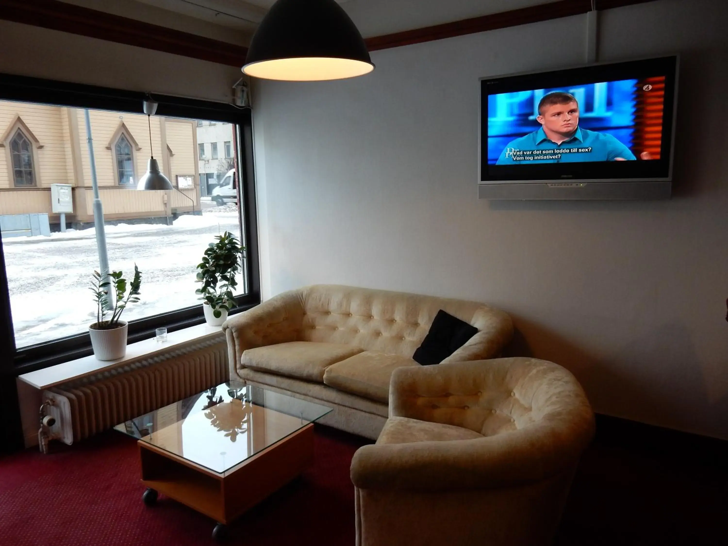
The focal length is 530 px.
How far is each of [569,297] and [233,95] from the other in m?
3.16

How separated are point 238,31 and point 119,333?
269 centimetres

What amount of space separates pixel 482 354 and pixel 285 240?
2302 mm

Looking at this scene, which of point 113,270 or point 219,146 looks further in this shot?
point 219,146

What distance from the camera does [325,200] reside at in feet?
14.4

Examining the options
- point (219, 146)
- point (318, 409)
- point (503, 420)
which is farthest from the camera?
point (219, 146)

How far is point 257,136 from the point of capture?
4754 millimetres

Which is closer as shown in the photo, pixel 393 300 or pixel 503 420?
pixel 503 420

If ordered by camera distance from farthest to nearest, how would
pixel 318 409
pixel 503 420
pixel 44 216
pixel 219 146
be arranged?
pixel 219 146
pixel 44 216
pixel 318 409
pixel 503 420

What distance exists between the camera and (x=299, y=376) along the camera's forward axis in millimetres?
3469

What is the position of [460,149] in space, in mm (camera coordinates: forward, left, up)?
(3664, -670, 855)

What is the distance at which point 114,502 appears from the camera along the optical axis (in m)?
2.78

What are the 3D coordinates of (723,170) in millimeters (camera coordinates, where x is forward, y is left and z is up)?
(2877, -1953, 559)

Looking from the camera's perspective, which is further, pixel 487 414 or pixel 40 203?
pixel 40 203

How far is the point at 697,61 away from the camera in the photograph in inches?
113

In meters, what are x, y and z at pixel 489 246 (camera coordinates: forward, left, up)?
(3.65, -0.86, 0.18)

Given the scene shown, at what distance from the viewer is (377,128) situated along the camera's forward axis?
402 cm

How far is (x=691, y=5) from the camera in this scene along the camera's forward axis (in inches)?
113

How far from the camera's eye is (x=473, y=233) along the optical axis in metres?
3.70

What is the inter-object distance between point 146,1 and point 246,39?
37.9 inches

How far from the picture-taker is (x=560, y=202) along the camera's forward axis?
3.36 m

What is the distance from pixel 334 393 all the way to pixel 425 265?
121 cm

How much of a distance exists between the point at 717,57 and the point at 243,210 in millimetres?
3691
